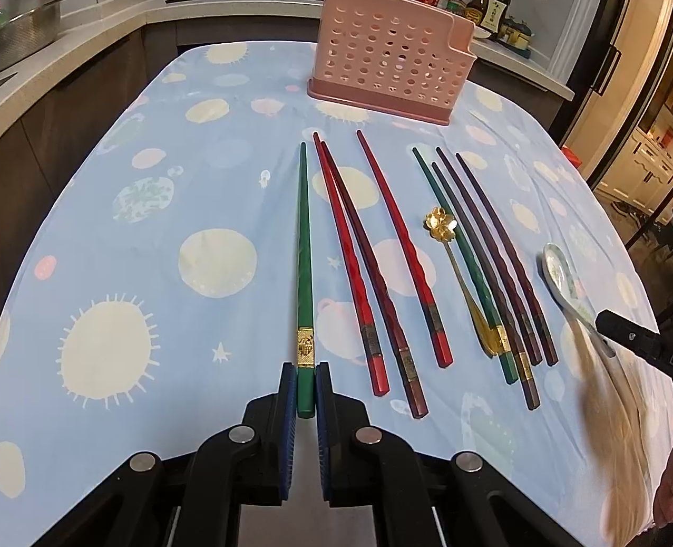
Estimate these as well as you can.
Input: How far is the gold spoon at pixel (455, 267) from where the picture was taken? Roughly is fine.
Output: Approximately 0.23 m
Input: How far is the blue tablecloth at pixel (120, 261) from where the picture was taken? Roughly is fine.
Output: Approximately 0.18 m
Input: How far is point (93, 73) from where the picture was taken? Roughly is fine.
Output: Approximately 0.41 m
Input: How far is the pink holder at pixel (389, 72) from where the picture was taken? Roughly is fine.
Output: Approximately 0.32 m
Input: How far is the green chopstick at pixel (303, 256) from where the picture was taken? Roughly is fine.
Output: Approximately 0.20 m
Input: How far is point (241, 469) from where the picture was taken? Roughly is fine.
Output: Approximately 0.06 m
